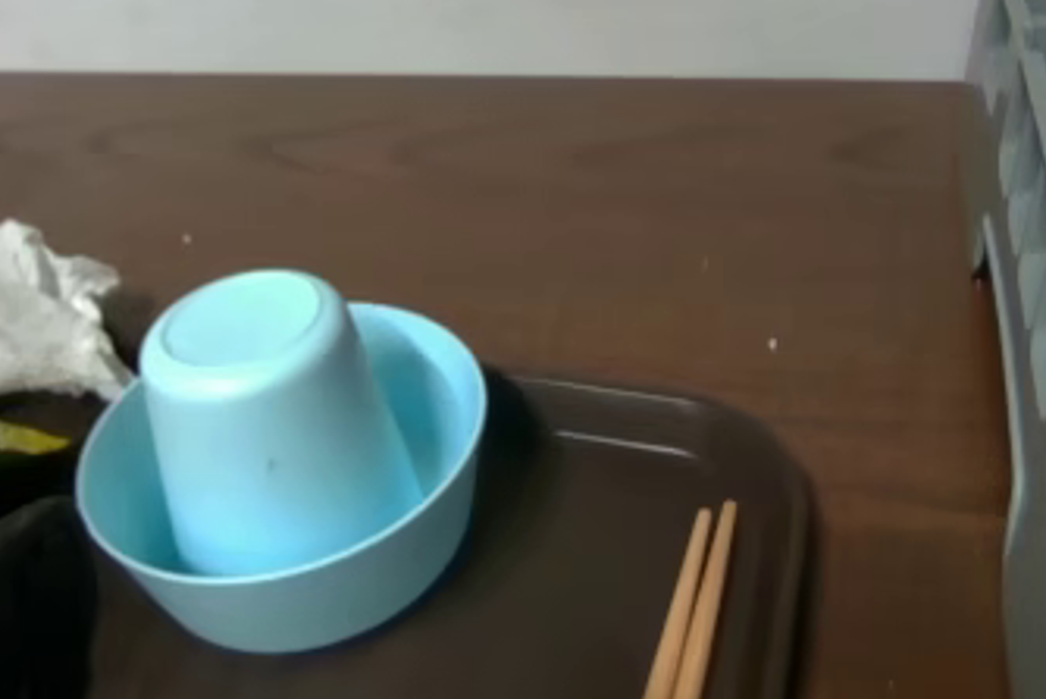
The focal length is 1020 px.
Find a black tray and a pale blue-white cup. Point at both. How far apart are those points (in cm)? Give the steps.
Black tray: at (486, 688), depth ~ 27.4 cm
Pale blue-white cup: at (283, 465), depth ~ 26.6 cm
Offset in the image plane ~ 8.1 cm
Depth offset = 27.4 - 26.6 = 0.8 cm
Straight-line distance = sqrt(offset in the image plane**2 + depth offset**2) = sqrt(8.1**2 + 0.8**2) = 8.1 cm
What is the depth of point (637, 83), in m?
0.628
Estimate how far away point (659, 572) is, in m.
0.302
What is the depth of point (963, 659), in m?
0.273
